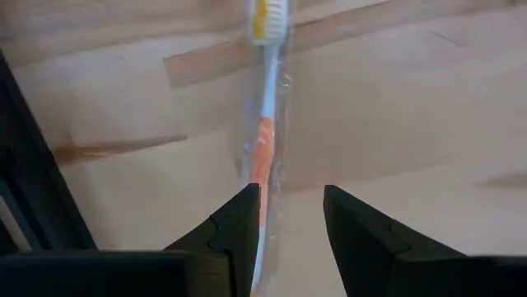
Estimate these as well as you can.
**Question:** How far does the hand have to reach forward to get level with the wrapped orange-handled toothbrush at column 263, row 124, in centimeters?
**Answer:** 4.7 cm

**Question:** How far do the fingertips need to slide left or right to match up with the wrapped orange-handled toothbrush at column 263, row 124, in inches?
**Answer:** 0.4 in left

